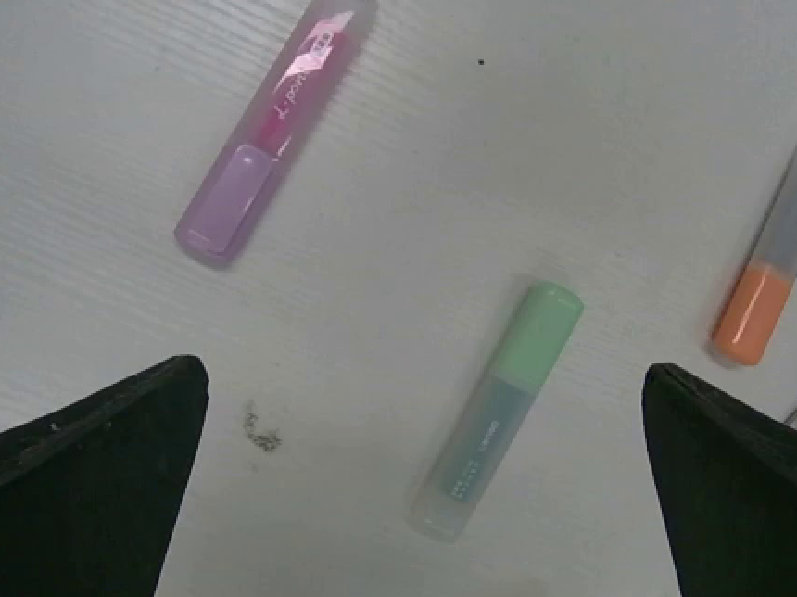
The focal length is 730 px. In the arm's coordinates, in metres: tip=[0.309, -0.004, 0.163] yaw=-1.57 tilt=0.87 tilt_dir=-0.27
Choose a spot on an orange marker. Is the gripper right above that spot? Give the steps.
Orange marker: at (744, 330)
Where the gripper would land: (321, 313)
Gap right in the picture ≈ 0.187 m
Gap up in the picture ≈ -0.010 m
Picture right, in the arm's axes = (cos(yaw), sin(yaw)) = (cos(-1.57), sin(-1.57)) = (0.001, -1.000)
Picture up, in the arm's axes = (-sin(yaw), cos(yaw)) = (1.000, 0.001)
Move = gap right * picture right + gap up * picture up = 0.187 * (0.001, -1.000) + (-0.010) * (1.000, 0.001) = (-0.010, -0.187) m
Target = tip + move = (0.309, -0.004) + (-0.010, -0.187) = (0.299, -0.191) m
Distance to move = sqrt((-0.010)^2 + (-0.187)^2) = 0.187 m
Lined up (within 0.02 m)? 0.187 >= 0.02, so no
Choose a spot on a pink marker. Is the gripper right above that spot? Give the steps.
Pink marker: at (238, 188)
Where the gripper would land: (321, 313)
Gap right in the picture ≈ -0.032 m
Gap up in the picture ≈ 0.047 m
Picture right, in the arm's axes = (cos(yaw), sin(yaw)) = (cos(-1.57), sin(-1.57)) = (0.001, -1.000)
Picture up, in the arm's axes = (-sin(yaw), cos(yaw)) = (1.000, 0.001)
Move = gap right * picture right + gap up * picture up = -0.032 * (0.001, -1.000) + 0.047 * (1.000, 0.001) = (0.047, 0.032) m
Target = tip + move = (0.309, -0.004) + (0.047, 0.032) = (0.356, 0.028) m
Distance to move = sqrt(0.047^2 + 0.032^2) = 0.057 m
Lined up (within 0.02 m)? 0.057 >= 0.02, so no
